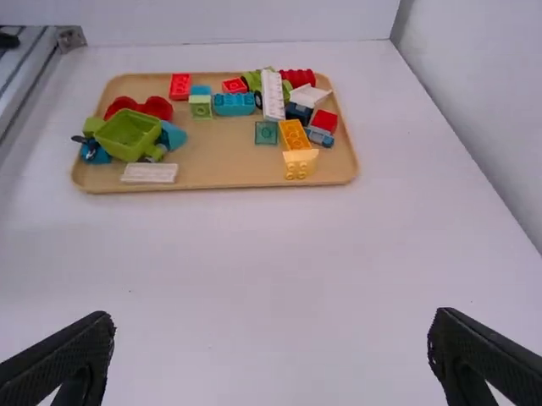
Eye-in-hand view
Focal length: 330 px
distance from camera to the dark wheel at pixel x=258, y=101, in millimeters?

About 528 mm.

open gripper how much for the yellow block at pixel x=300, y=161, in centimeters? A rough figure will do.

About 4 cm.

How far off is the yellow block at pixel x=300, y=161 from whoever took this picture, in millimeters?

About 425 mm.

